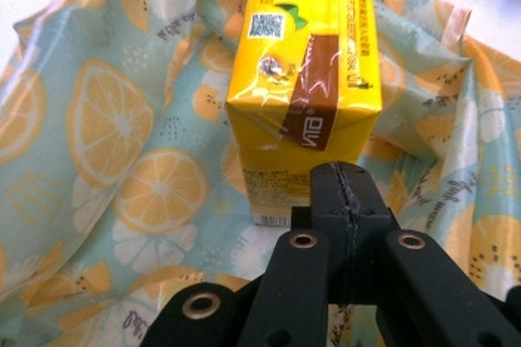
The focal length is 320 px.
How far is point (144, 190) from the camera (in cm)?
17.6
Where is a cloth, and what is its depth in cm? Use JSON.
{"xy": [123, 224], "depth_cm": 16.8}
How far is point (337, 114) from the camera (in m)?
0.10
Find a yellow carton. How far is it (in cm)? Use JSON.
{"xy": [303, 107], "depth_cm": 9.7}
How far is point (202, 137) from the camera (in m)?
0.19
